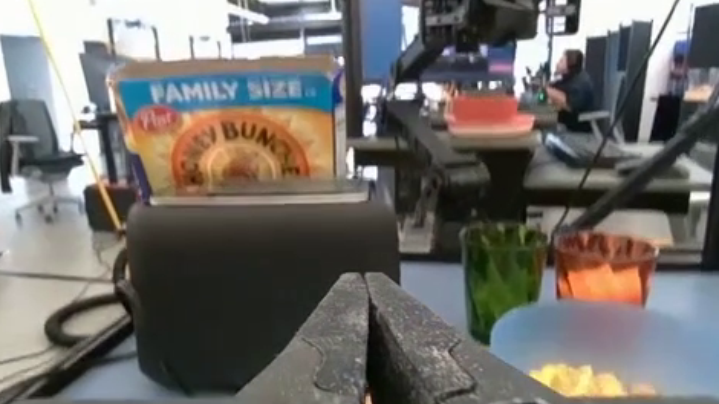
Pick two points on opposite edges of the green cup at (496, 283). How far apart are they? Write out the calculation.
Actual size ≈ 7.1 cm
Edge pixels: (465, 283), (540, 283)
Size in the image = 540 - 465 = 75 px
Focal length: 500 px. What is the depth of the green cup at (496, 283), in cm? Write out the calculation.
Depth = focal length · actual size / size in the image = 500 · 7.1 / 75 = 47.3 cm
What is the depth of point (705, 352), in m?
0.356
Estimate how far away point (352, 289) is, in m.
0.096
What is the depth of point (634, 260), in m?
0.429
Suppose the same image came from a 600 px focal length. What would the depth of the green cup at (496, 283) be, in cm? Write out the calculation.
Depth = focal length · actual size / size in the image = 600 · 7.1 / 75 = 56.8 cm
